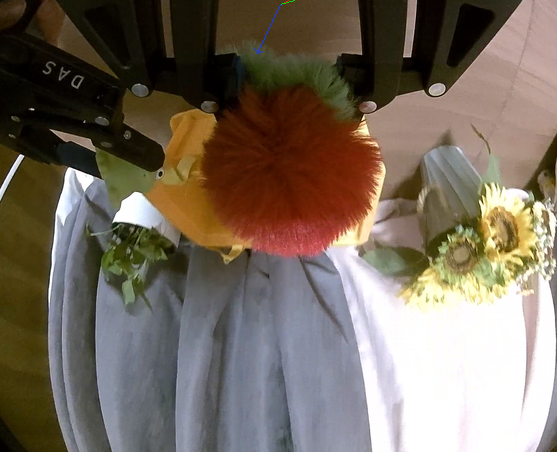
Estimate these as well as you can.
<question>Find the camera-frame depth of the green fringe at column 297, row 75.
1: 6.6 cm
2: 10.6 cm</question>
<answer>1</answer>
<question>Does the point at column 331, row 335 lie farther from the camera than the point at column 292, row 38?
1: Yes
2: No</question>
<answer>1</answer>
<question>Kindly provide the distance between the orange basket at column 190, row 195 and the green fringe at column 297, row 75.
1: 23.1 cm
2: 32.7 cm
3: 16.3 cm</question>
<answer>2</answer>
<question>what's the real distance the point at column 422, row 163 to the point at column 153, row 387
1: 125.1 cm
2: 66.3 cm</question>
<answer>2</answer>
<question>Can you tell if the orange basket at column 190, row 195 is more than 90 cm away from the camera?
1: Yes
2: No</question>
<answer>2</answer>
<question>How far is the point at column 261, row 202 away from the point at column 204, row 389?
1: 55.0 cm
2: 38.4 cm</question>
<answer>2</answer>
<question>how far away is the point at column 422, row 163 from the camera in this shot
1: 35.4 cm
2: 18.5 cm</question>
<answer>1</answer>
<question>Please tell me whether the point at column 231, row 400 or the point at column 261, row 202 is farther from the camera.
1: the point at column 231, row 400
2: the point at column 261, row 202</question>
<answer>1</answer>
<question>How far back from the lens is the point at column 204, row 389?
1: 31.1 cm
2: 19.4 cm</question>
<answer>1</answer>
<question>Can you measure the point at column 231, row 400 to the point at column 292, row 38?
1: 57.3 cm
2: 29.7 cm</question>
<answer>1</answer>
